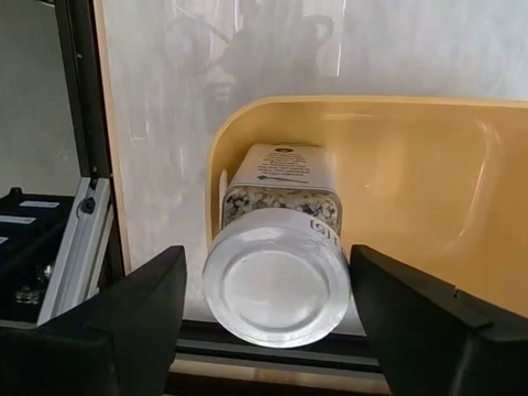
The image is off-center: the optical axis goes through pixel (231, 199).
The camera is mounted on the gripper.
Where is the white-lidded jar located with respect to the camera? Answer as x, y, z in millimeters, with axes x forward, y right, z down. (106, 12, 18)
